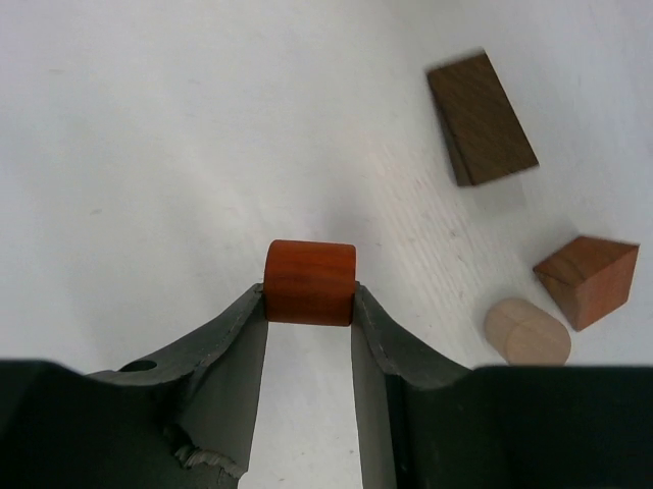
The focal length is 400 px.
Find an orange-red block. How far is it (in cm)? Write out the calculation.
Position in the image: (310, 280)
Edges: (263, 279), (354, 286)
Span in the image = √((354 − 263)² + (286 − 279)²) = 91 px
Physical span ≈ 2.9 cm
Depth = focal length × physical span / span in the image = 400 × 2.9 / 91 = 12.7 cm
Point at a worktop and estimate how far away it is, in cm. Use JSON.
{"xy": [122, 122], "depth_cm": 20.5}
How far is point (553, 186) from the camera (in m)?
0.195
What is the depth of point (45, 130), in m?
0.208
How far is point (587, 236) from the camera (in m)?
0.191
